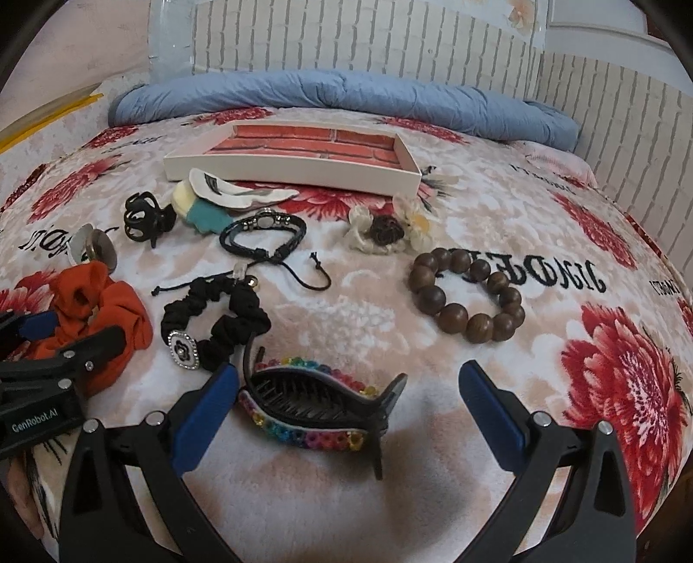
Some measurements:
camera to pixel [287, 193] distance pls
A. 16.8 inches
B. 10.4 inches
B. 10.4 inches
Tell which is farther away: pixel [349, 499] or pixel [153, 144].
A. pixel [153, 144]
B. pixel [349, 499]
A. pixel [153, 144]
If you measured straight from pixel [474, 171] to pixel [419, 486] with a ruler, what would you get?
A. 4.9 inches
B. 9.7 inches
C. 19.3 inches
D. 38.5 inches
C. 19.3 inches
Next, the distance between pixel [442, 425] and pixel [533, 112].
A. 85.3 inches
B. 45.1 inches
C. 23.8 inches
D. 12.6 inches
B. 45.1 inches
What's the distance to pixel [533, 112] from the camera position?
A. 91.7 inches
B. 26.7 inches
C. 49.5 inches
B. 26.7 inches
